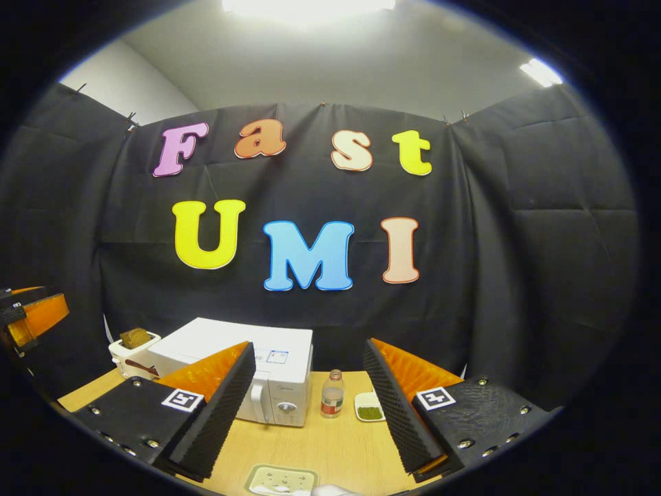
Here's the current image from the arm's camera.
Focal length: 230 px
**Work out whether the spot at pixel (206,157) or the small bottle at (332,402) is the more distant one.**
spot at pixel (206,157)

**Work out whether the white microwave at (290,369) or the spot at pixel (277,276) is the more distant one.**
spot at pixel (277,276)

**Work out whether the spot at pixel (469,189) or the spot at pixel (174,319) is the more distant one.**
spot at pixel (469,189)

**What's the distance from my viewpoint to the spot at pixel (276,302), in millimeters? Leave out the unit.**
809

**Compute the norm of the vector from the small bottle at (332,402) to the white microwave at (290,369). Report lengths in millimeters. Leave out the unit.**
173

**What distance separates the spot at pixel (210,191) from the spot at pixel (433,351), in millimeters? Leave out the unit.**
1273

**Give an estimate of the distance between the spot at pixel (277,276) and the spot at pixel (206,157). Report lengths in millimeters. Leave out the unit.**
685

